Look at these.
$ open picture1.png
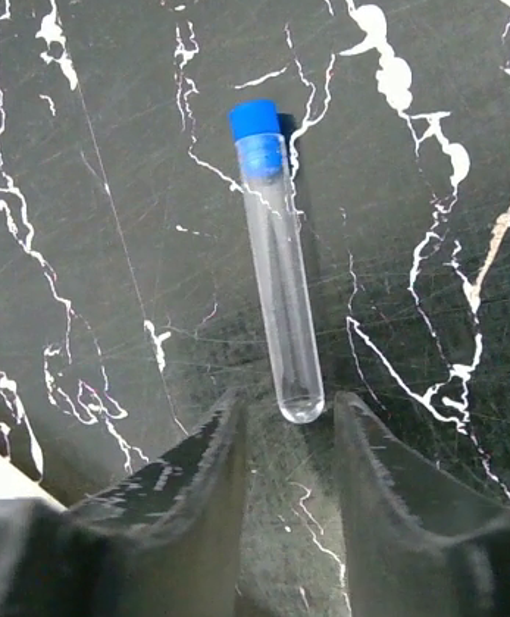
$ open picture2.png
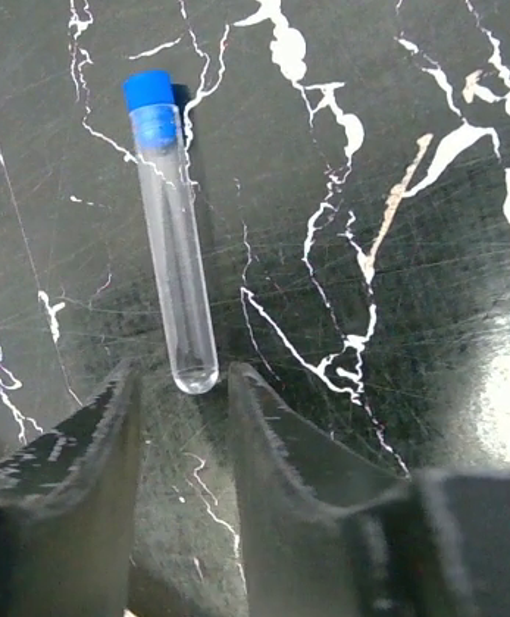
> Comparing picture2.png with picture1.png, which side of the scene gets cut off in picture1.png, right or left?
Right
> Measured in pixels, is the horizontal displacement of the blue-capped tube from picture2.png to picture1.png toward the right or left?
Right
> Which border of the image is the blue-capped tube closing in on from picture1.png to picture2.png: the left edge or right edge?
Left edge
